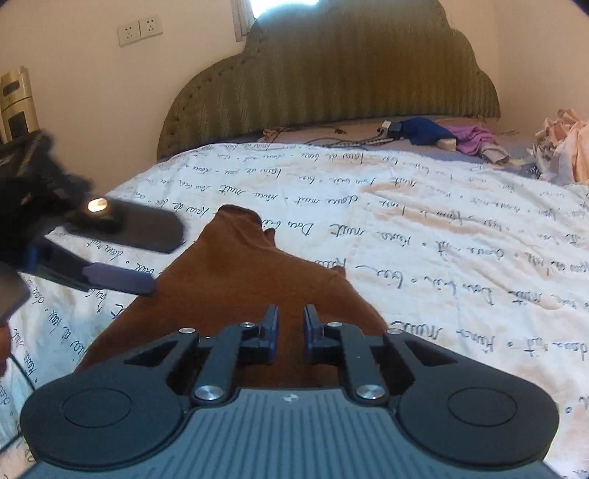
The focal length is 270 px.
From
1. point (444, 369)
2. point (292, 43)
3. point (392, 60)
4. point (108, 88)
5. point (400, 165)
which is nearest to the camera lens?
point (444, 369)

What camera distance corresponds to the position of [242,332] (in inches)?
3.59

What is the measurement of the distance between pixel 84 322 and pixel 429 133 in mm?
960

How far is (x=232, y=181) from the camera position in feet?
1.447

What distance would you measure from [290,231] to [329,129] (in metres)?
0.784

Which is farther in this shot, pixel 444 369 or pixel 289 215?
pixel 289 215

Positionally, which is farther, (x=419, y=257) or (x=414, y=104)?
(x=414, y=104)

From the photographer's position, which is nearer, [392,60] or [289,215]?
[289,215]

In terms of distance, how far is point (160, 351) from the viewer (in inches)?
3.02

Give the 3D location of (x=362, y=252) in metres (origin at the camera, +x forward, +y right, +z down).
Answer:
(0.291, 0.077, 0.006)

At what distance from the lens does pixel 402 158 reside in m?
0.431

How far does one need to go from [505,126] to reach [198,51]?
177.5 cm

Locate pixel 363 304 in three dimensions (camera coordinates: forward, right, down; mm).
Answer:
(180, 49, 39)

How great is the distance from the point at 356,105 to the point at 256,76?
0.446 m

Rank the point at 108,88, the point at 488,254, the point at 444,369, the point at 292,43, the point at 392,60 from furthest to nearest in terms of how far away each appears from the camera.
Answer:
the point at 392,60 → the point at 292,43 → the point at 108,88 → the point at 488,254 → the point at 444,369

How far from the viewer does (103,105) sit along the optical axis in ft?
2.367

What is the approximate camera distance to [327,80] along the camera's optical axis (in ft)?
3.089

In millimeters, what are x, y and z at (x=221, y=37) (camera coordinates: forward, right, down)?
(767, -253, -767)

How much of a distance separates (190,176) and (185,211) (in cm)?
12.7

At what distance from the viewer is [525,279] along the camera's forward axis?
215 millimetres

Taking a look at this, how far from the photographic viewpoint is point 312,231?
327 millimetres

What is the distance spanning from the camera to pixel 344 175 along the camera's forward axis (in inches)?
16.91

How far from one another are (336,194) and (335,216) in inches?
2.54
